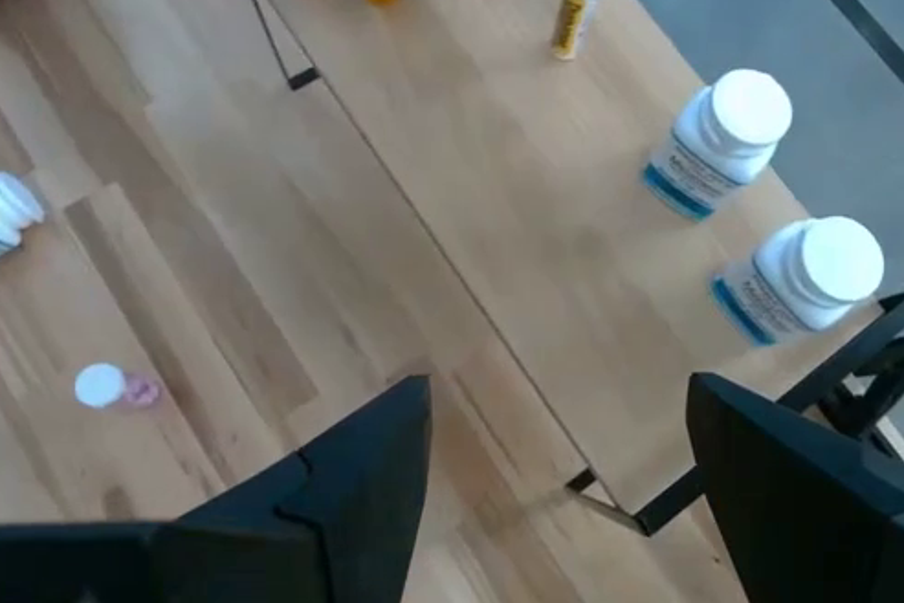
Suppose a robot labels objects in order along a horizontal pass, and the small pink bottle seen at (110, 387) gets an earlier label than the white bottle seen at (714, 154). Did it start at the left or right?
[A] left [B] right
[A] left
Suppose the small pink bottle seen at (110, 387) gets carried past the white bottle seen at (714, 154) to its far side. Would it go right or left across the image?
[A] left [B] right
[B] right
